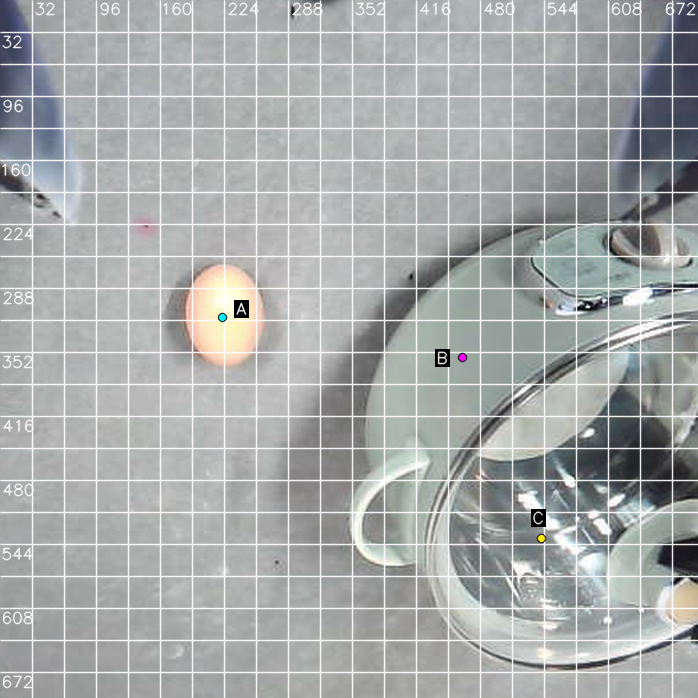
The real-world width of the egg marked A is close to 4.4 cm.
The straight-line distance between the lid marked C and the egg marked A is 23.8 cm.
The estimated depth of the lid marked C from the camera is 48.0 cm.
